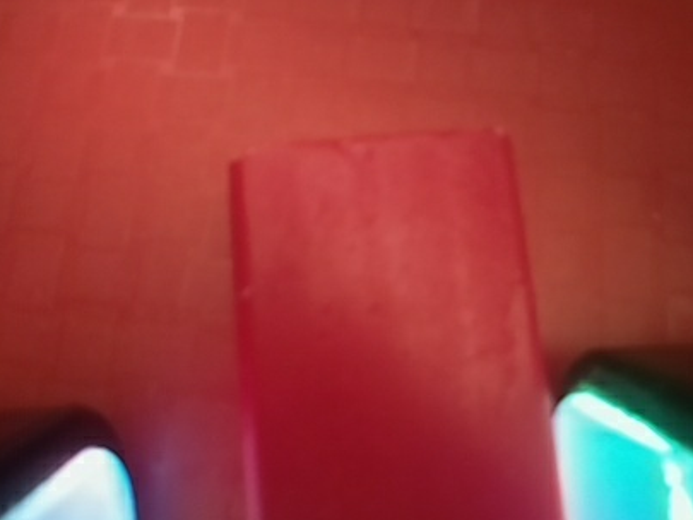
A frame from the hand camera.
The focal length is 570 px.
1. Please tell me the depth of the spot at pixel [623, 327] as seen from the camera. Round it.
7 centimetres
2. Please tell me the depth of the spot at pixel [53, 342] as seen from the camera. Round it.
7 centimetres
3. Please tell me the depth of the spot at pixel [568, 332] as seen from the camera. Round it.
7 centimetres
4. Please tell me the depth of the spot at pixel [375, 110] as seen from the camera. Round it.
7 centimetres
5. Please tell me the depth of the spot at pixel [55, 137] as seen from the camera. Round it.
7 centimetres
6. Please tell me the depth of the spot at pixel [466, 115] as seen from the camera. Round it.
7 centimetres
